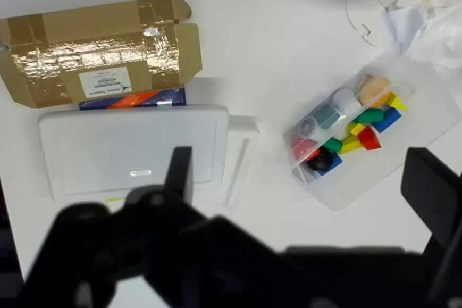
How long would the white tag near (106, 82) be if I held it up to a ruler?
Answer: 7.8 cm
Can you tell how far the box near (110, 50) is from the camera?
Answer: 61.6 cm
Estimate the true distance between the white tag near (106, 82) and the box near (110, 50).
Answer: 6.2 cm
